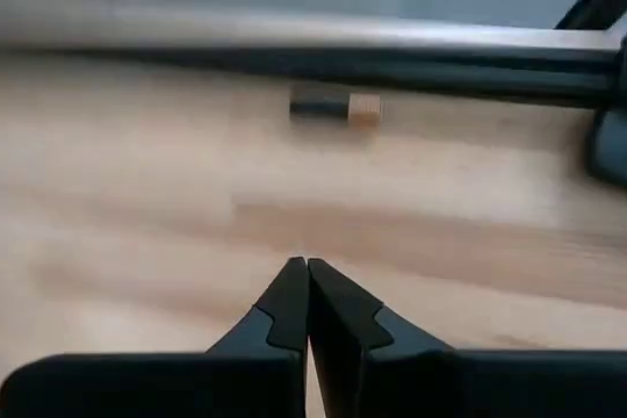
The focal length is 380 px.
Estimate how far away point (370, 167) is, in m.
0.200
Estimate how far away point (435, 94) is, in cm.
20.1
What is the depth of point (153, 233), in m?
0.211
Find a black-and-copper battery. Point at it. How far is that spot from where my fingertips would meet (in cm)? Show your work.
Where the fingertips would meet: pixel (312, 274), depth ≈ 10.9 cm
Black-and-copper battery: pixel (318, 102), depth ≈ 20.6 cm
Ahead = object depth - fingertip depth = 20.6 - 10.9 = 9.7 cm
Right of the fingertips ≈ 1.3 cm
Down from the fingertips ≈ -7.7 cm
Straight-line distance = √(ahead² + right² + down²) = √(9.7² + 1.3² + (-7.7)²) = 12.5 cm
